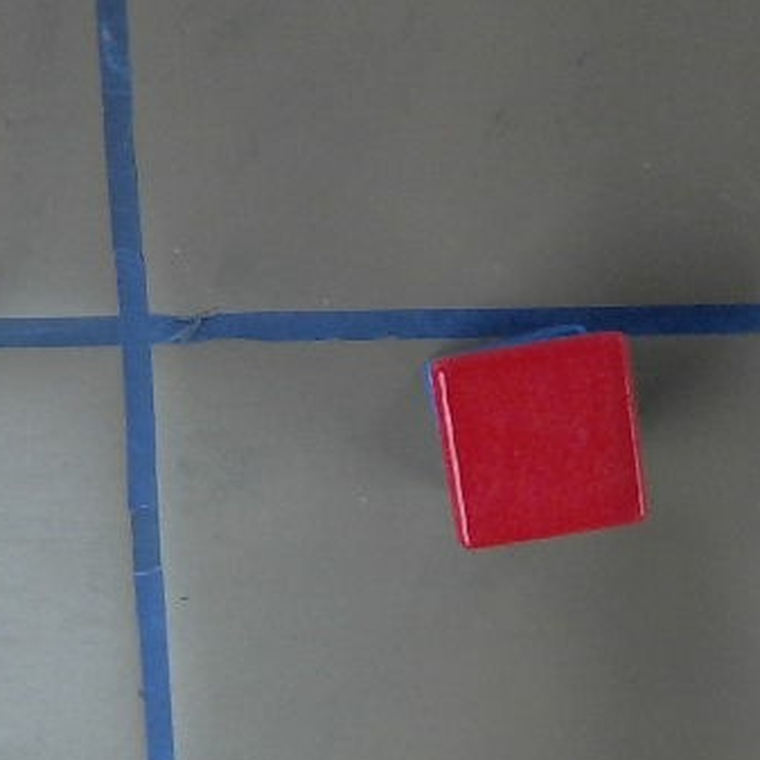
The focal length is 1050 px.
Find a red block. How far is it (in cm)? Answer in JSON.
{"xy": [537, 413], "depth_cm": 30.5}
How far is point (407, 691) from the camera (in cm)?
37.8
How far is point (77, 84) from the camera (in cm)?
34.0
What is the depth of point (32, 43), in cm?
33.8
